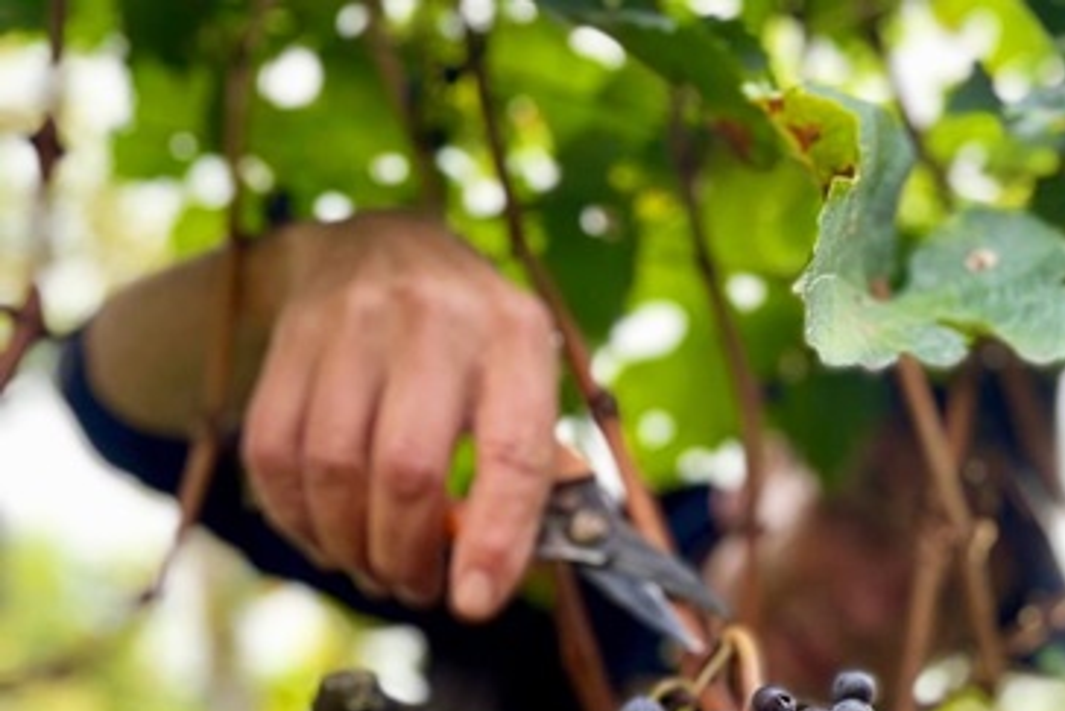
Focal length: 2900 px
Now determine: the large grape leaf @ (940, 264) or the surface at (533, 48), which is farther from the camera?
The surface at (533, 48).
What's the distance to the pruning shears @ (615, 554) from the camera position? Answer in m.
0.863 meters.
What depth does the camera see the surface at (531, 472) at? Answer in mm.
848 millimeters.
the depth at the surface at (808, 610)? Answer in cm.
132.3 centimeters.
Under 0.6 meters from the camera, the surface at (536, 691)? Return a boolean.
False
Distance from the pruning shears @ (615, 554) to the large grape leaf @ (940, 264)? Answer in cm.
13.5 centimeters.
